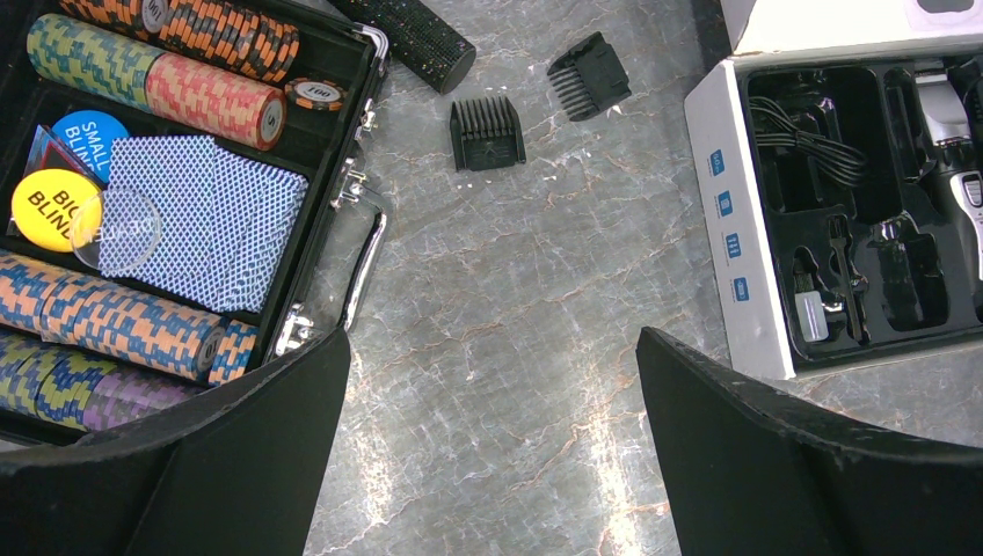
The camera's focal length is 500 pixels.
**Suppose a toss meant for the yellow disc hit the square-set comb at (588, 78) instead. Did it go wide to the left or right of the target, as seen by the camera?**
Right

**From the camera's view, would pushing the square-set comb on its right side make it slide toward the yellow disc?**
Yes

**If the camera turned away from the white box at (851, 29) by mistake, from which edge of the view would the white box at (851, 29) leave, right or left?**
Right

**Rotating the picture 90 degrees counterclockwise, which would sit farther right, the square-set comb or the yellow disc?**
The yellow disc

